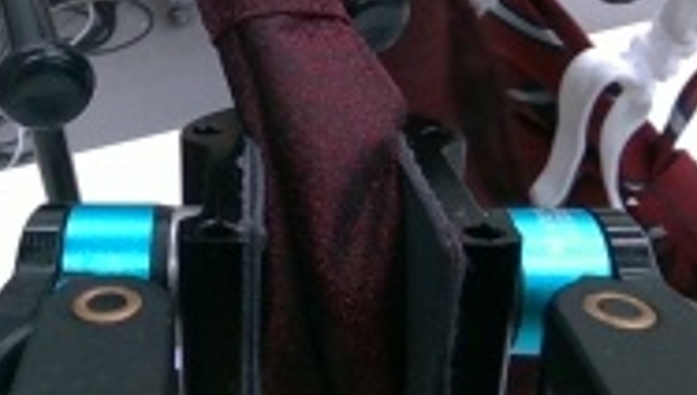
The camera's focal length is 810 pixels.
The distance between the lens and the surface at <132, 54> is 59 inches.
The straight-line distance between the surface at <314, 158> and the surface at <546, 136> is 5 inches.
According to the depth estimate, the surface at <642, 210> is 8 inches from the camera.
